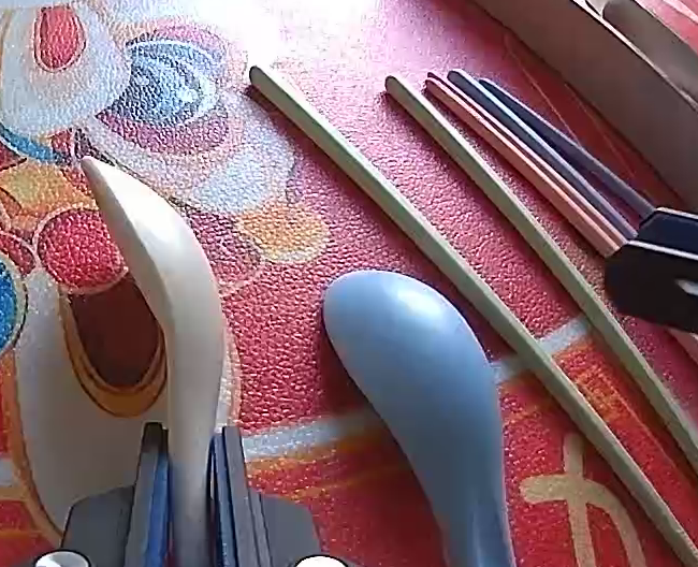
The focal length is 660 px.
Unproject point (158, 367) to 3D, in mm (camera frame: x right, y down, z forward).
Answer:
(-42, 19, 141)

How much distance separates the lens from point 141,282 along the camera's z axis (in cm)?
12.3

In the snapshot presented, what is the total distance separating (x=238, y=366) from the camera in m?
0.15

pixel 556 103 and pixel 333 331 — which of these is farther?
pixel 556 103

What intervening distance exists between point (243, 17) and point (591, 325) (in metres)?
0.18

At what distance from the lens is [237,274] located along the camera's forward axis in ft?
0.55

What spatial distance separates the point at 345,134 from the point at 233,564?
164mm

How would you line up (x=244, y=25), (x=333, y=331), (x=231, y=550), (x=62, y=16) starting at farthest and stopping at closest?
(x=244, y=25) > (x=62, y=16) > (x=333, y=331) > (x=231, y=550)

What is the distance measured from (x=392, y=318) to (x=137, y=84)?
11.8 centimetres

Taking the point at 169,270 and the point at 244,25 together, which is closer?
the point at 169,270

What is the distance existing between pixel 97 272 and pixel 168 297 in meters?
0.04

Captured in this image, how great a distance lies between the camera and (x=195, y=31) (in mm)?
236

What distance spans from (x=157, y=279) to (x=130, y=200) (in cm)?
2.0

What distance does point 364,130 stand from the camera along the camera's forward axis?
0.742 ft

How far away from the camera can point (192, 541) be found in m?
0.10

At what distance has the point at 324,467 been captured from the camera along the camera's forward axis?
0.14 meters

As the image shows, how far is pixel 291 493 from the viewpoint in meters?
0.13

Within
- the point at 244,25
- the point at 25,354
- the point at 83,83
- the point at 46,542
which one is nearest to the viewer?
the point at 46,542

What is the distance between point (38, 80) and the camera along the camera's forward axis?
0.621ft

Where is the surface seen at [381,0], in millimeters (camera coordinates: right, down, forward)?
(21, -138, 307)

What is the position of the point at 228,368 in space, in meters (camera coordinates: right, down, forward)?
(-0.027, 0.019, 0.147)

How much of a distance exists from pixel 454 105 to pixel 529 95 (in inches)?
2.41

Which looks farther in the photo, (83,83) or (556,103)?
(556,103)
